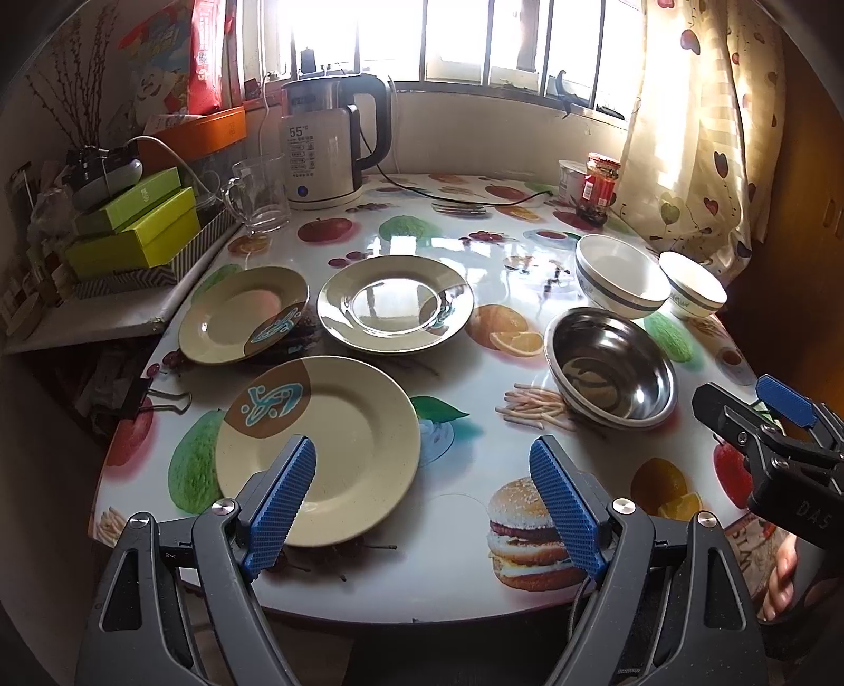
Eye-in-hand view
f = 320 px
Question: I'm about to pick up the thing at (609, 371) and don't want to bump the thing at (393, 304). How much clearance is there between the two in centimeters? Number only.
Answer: 7

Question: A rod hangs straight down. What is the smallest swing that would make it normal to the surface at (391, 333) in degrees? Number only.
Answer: 14

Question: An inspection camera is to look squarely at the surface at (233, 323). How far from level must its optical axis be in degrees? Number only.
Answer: 90

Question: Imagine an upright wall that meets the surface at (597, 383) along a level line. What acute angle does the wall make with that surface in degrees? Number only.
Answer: 86

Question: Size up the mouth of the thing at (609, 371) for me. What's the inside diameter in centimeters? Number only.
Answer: 12

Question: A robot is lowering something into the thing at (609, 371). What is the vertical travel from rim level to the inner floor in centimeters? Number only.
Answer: 4

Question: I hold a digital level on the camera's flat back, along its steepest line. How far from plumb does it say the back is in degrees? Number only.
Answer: 45

